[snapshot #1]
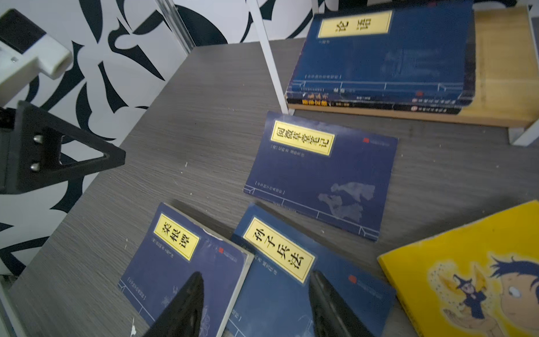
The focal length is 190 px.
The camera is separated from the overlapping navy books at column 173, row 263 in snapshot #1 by 266 mm.
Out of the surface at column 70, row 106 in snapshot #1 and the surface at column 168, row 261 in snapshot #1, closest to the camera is the surface at column 168, row 261 in snapshot #1.
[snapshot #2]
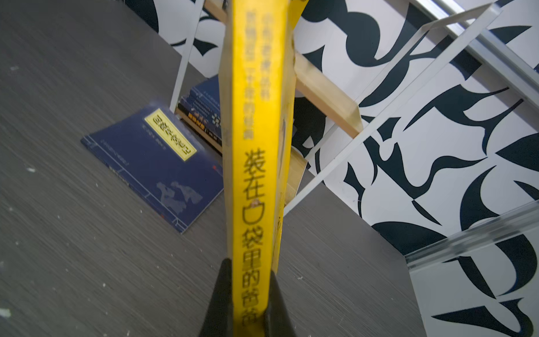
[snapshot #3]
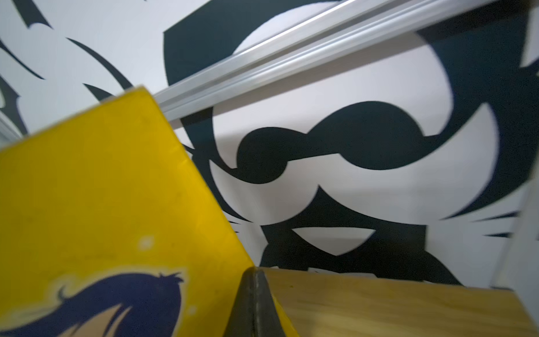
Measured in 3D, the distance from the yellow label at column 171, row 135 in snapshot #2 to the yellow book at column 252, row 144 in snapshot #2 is 324 mm.
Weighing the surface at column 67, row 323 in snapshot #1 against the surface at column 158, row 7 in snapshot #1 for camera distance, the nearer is the surface at column 67, row 323 in snapshot #1.
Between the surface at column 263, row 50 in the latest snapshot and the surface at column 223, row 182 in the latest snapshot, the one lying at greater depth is the surface at column 223, row 182 in the latest snapshot.
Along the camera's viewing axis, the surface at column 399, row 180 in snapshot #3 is 230 mm out.
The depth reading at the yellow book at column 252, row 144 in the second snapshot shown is 49 mm.
